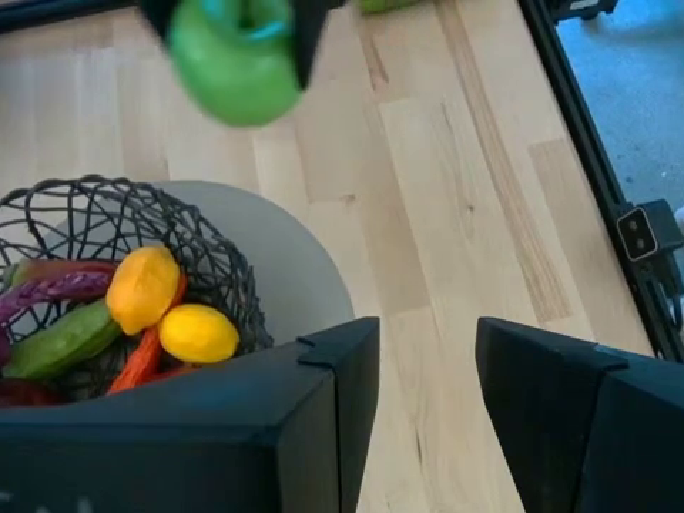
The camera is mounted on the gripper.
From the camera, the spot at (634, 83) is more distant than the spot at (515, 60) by 757 millimeters.
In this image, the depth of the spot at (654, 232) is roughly 370 millimeters.
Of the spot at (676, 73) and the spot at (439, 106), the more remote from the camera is the spot at (676, 73).
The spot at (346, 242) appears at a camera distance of 460 millimeters.
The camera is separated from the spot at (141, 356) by 415 millimeters.
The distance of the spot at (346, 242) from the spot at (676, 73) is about 1351 millimeters.
